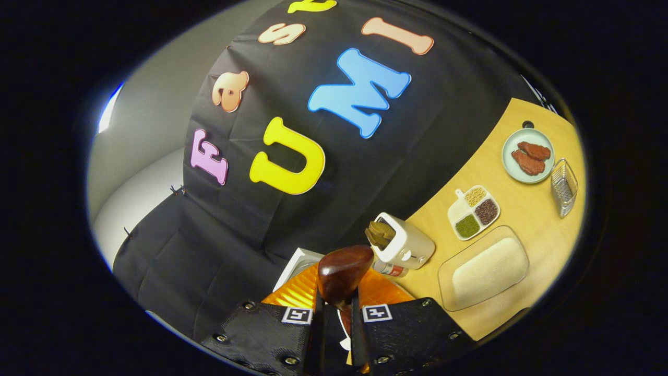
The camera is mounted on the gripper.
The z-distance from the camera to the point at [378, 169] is 651 mm.
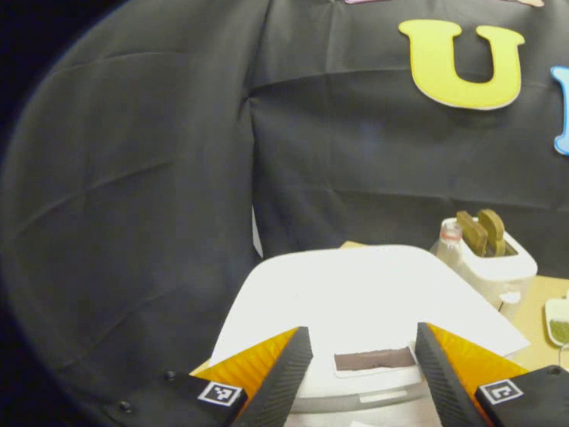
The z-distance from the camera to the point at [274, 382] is 80 mm.
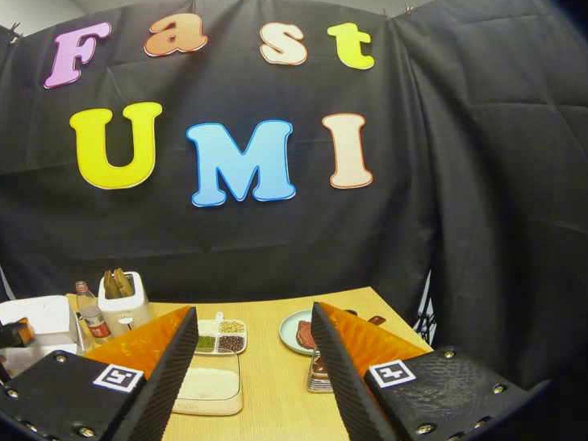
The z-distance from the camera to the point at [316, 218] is 935 mm.
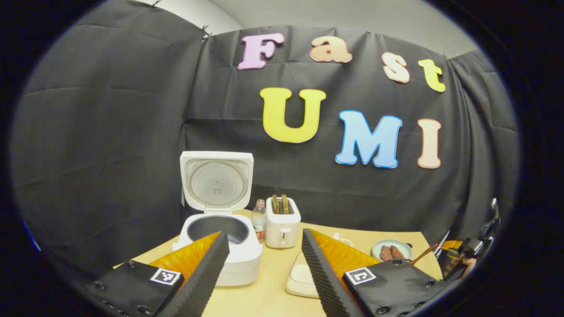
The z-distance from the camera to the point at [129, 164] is 646 mm.
